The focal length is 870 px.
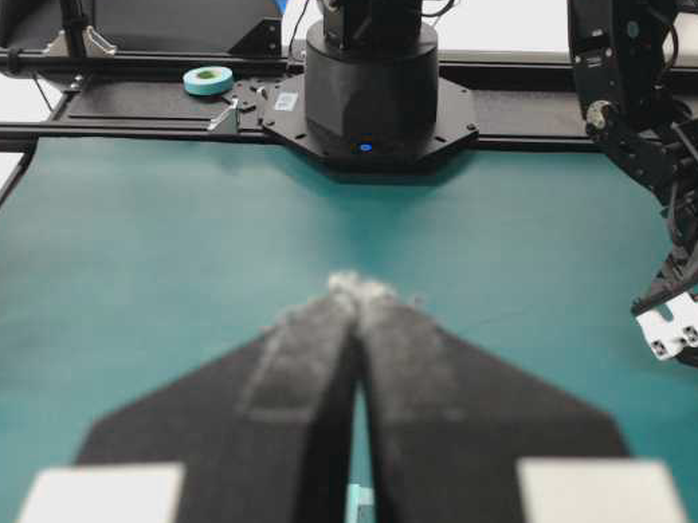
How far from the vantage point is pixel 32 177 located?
0.82 m

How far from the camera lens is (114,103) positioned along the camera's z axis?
942 millimetres

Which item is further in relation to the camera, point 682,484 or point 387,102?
point 387,102

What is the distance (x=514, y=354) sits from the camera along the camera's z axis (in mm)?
596

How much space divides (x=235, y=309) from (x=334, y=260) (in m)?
0.10

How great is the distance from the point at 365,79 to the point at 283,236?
16.0 cm

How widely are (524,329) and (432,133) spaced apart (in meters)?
0.27

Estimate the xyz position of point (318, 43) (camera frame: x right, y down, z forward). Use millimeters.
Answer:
(-27, -196, 787)

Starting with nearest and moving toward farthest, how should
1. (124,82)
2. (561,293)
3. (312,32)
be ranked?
(561,293) < (312,32) < (124,82)

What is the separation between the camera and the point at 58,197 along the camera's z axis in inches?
31.01

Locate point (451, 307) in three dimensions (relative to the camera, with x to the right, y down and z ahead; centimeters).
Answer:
(7.6, 3.4, 64.4)

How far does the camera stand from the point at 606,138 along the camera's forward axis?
0.56 m

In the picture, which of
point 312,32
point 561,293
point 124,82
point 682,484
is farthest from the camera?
point 124,82

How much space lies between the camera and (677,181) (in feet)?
1.70

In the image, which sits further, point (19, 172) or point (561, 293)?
point (19, 172)

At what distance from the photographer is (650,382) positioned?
0.57 meters

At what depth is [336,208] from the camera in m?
0.77

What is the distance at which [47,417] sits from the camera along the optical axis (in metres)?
0.55

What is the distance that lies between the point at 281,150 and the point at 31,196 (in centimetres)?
23.6

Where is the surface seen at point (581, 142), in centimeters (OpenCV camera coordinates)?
(22.9, -11.7, 85.5)

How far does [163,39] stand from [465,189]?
3.841ft

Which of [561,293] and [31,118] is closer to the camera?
[561,293]

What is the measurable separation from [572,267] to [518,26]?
1.846 feet
